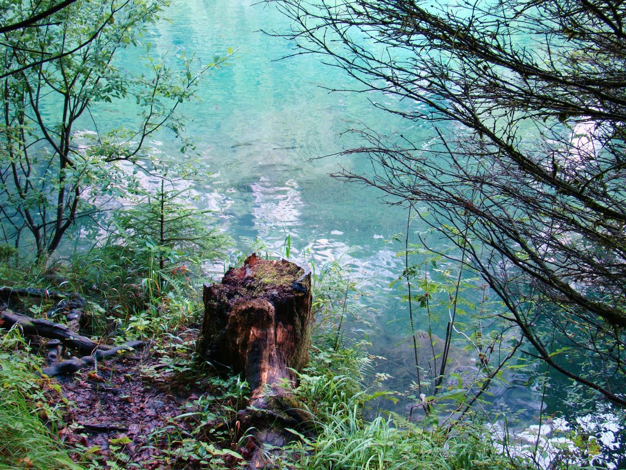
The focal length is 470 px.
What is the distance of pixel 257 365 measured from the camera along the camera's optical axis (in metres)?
3.17

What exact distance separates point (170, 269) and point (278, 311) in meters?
1.81

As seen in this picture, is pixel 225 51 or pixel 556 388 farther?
pixel 225 51

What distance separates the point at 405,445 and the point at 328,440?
432mm

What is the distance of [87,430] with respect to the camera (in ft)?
8.58

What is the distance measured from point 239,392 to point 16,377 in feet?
4.10

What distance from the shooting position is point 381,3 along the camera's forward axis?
2.31 metres

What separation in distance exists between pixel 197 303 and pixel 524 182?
3047 millimetres

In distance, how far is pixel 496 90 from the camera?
6.84ft

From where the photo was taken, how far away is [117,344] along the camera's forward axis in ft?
11.6

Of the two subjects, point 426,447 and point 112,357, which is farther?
point 112,357

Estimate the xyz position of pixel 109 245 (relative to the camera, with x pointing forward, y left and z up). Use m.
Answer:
(5.48, 2.36, -0.12)

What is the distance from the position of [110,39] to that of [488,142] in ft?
13.4

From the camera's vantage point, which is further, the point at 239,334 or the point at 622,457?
the point at 622,457

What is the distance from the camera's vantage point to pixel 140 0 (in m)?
4.73

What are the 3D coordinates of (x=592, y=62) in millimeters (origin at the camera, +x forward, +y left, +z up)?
(2326, -1372, 849)

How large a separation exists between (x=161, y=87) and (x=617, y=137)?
4241 mm

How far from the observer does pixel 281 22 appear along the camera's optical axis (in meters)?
18.4

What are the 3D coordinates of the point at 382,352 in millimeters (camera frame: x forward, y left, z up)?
(5320, -780, -1323)

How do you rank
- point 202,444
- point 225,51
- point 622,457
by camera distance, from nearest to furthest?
point 202,444 → point 622,457 → point 225,51

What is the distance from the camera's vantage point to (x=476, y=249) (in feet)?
21.7

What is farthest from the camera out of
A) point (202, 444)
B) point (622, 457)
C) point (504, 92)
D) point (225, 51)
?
point (225, 51)

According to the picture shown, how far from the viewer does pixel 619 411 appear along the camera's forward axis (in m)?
4.29
